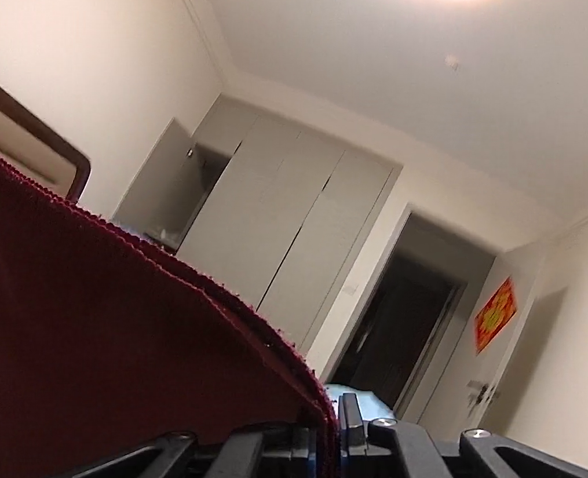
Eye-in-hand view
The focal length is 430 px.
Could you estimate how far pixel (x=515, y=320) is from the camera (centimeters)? 231.4 centimeters
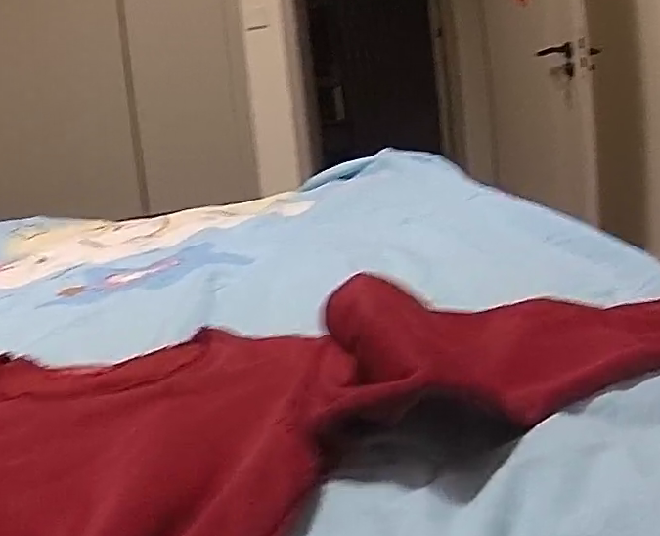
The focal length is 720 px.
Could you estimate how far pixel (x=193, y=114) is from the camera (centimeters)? 296.8 centimeters
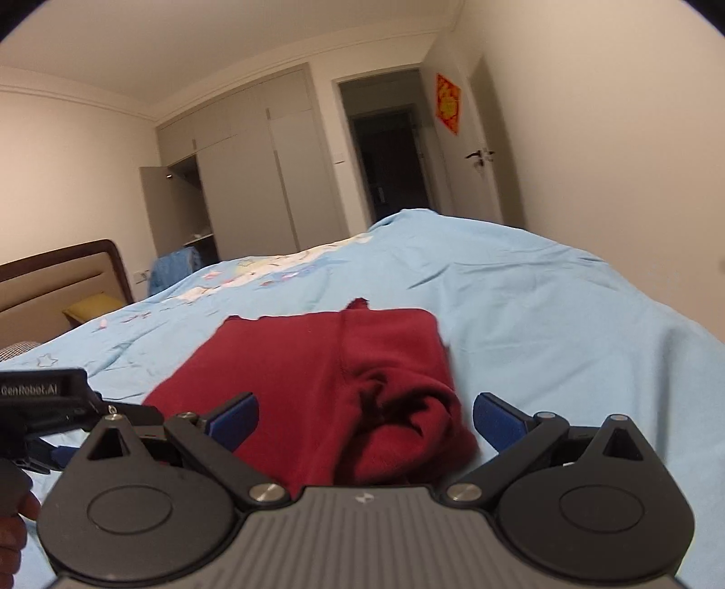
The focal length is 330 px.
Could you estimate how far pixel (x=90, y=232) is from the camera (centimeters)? 191.4 centimeters
